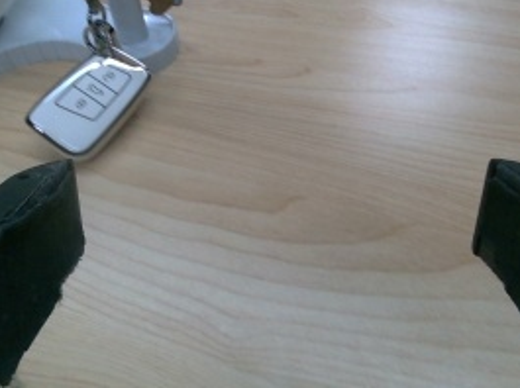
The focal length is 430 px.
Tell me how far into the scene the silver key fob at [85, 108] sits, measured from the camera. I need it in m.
Somewhere near 0.228 metres.
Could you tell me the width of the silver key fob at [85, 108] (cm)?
Roughly 4.0 centimetres.
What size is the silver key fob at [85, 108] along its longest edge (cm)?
Looks like 6.4 centimetres.
